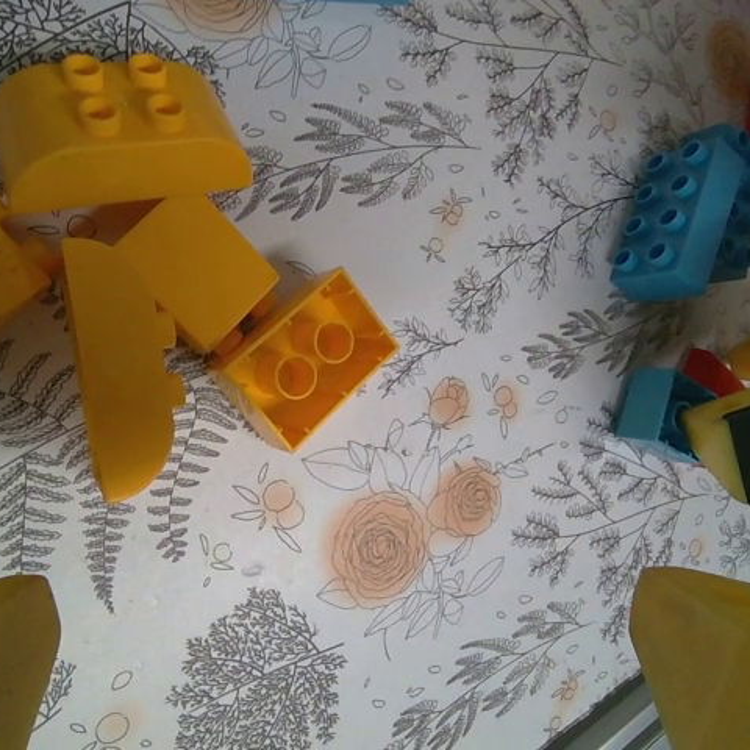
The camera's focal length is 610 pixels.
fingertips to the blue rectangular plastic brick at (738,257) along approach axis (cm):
19.2
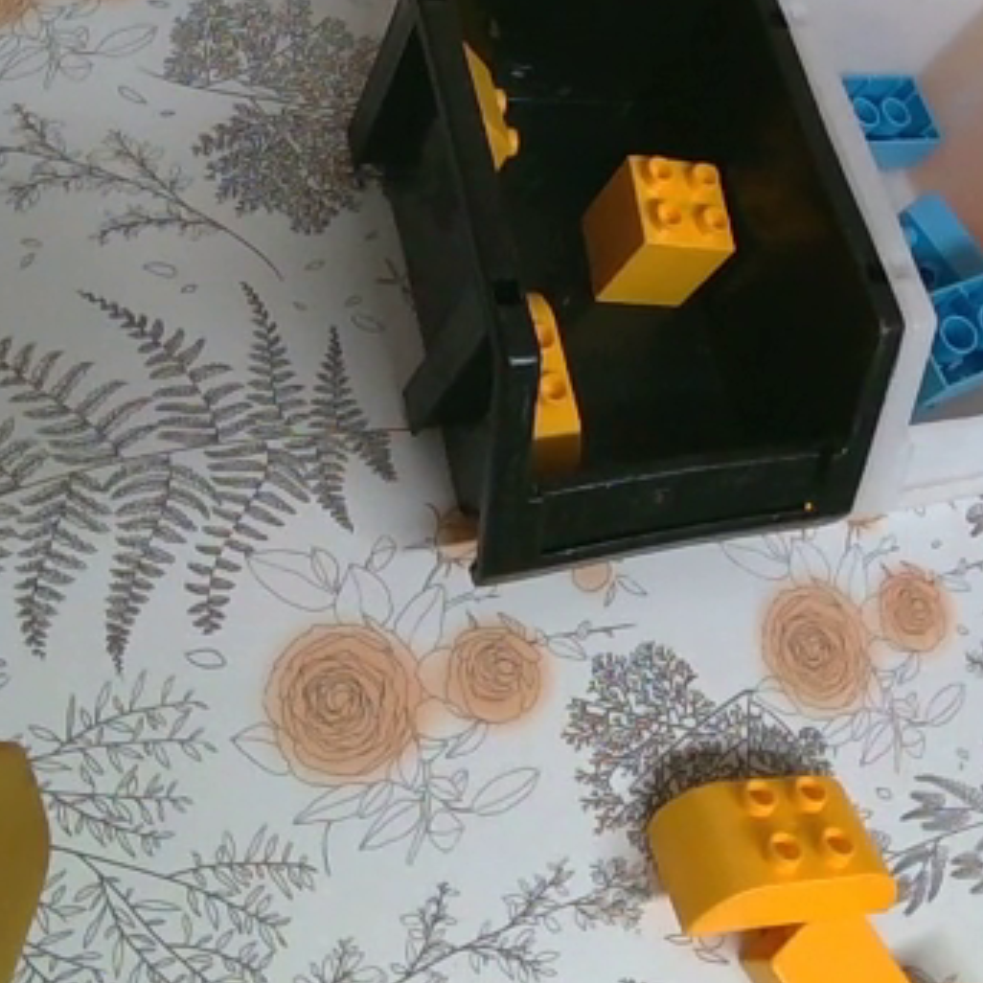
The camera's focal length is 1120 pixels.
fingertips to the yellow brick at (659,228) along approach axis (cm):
25.5
